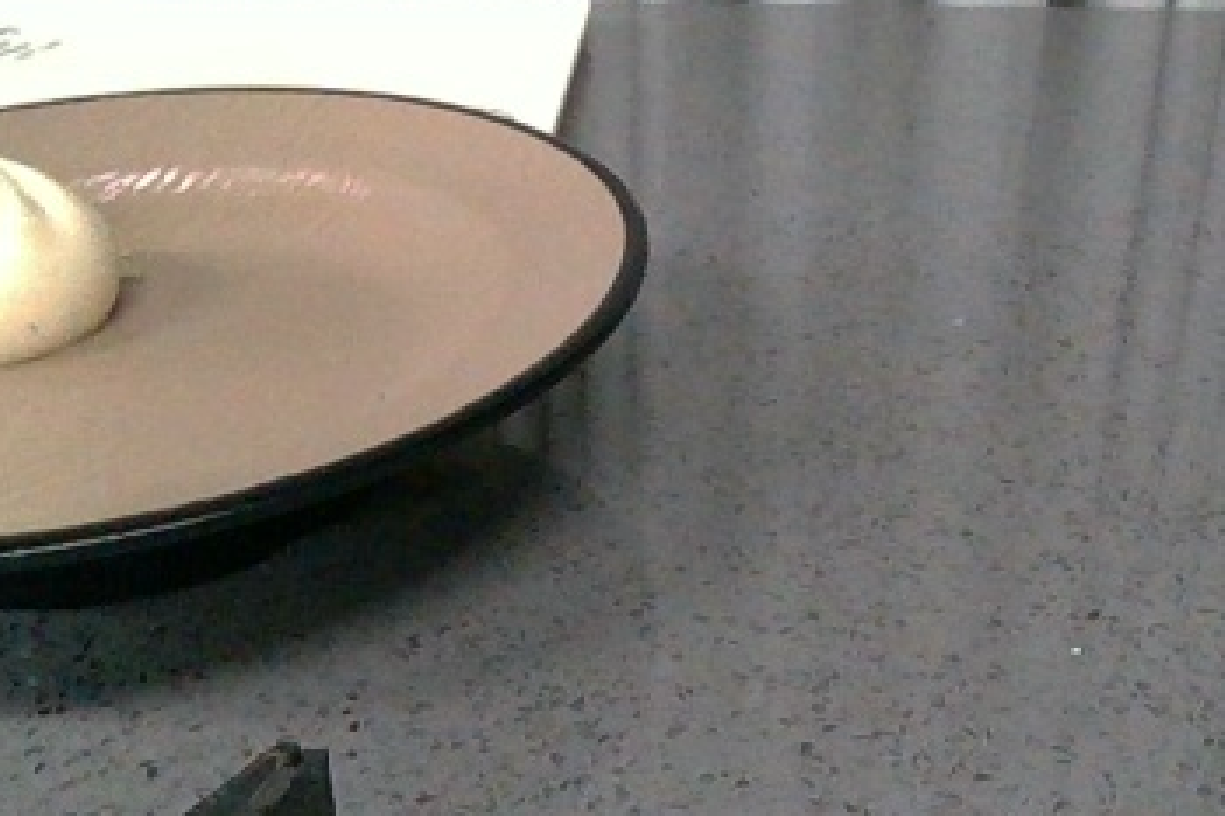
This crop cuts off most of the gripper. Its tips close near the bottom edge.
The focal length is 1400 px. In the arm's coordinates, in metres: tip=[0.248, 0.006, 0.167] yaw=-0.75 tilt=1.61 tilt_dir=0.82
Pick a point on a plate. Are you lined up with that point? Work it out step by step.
Plate: pixel (365, 274)
Where the gripper would land if it went straight down: below the image
Error right in the image ≈ -0.100 m
Error up in the image ≈ 0.233 m
Image right, in the arm's axes = (cos(yaw), sin(yaw)) = (cos(-0.75), sin(-0.75)) = (0.732, -0.682)
Image up, in the arm's axes = (-sin(yaw), cos(yaw)) = (0.682, 0.732)
Move = error right × image right + error up × image up = -0.100 × (0.732, -0.682) + 0.233 × (0.682, 0.732) = (0.086, 0.239) m
Goal = tip + move = (0.248, 0.006) + (0.086, 0.239) = (0.334, 0.245) m
Length of the move = √(0.086² + 0.239²) = 0.254 m
Lined up (within 0.02 m)? 0.254 ≥ 0.02, so no
